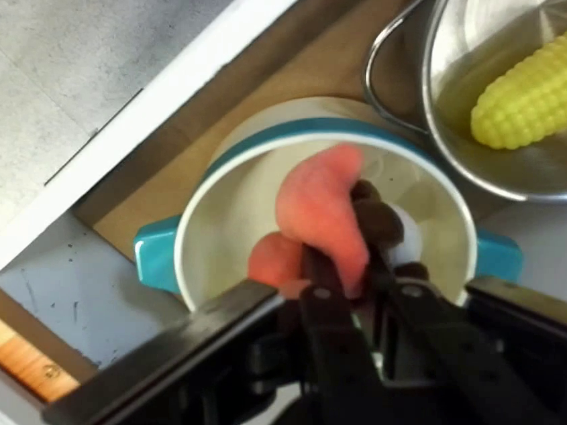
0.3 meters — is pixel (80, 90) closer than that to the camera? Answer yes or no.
No
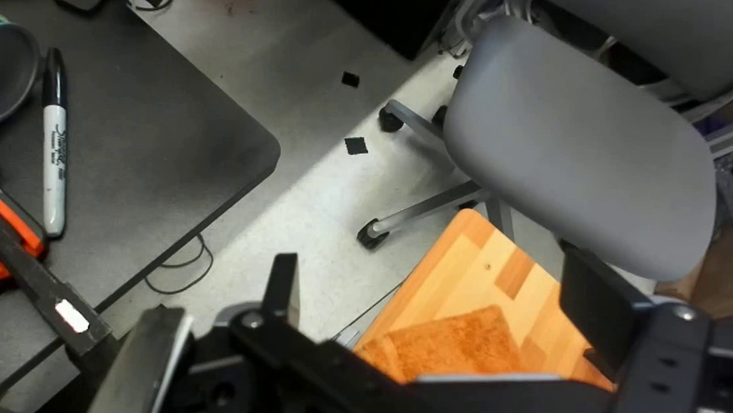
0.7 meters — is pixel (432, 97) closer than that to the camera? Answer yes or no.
No
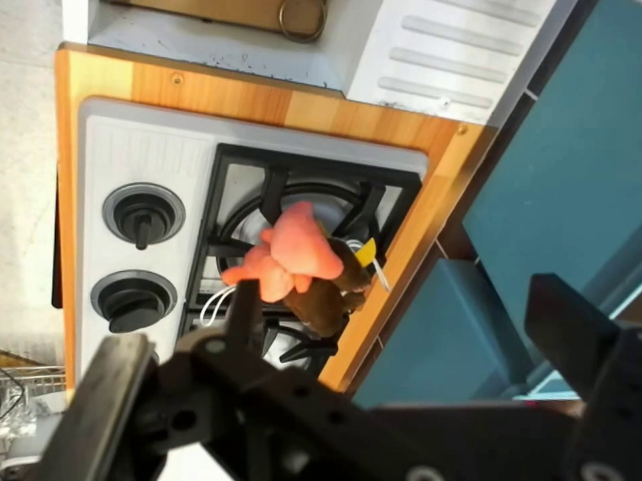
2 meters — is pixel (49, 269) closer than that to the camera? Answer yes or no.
Yes
